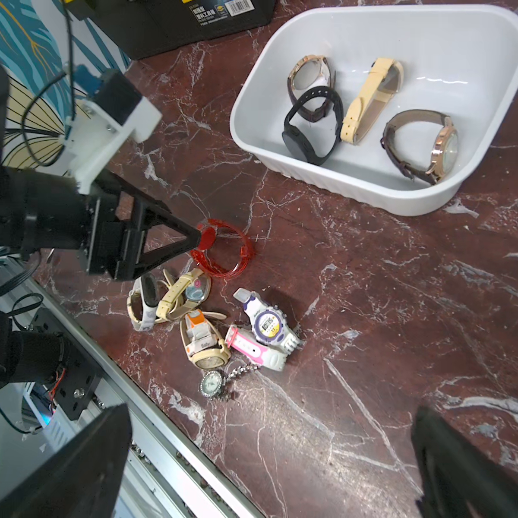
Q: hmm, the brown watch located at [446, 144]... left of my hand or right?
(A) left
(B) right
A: B
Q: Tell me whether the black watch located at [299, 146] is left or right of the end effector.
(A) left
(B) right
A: B
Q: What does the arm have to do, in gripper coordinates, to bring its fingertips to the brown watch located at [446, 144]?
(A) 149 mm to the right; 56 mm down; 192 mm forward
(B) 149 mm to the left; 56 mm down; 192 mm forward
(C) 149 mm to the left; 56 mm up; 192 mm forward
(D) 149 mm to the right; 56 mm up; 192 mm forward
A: D
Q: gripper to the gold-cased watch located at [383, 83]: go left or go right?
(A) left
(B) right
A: B
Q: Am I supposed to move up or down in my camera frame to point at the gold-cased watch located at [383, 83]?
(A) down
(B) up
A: B
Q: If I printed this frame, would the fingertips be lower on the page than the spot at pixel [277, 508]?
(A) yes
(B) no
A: B
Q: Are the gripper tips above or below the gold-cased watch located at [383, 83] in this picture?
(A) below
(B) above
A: A
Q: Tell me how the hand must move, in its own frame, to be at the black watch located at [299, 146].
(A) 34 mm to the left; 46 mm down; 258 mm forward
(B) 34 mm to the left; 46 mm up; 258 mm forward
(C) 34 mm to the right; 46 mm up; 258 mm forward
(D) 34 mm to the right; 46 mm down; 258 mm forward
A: C
